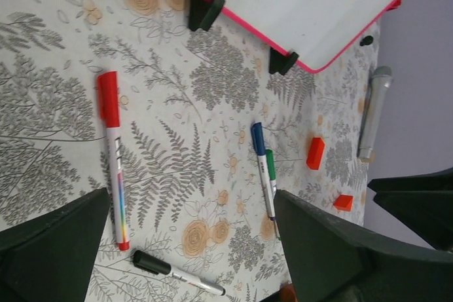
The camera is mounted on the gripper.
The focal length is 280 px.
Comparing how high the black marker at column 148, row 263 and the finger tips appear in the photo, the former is lower.
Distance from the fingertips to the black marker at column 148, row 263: 4.9 in.
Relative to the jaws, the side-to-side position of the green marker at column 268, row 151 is 4.0 in right.
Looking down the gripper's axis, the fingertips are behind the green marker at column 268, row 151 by 6.6 in.
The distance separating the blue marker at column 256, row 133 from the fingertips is 8.9 in.
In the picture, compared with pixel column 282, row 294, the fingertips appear higher.
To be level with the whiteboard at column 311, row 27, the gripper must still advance 10.1 in.
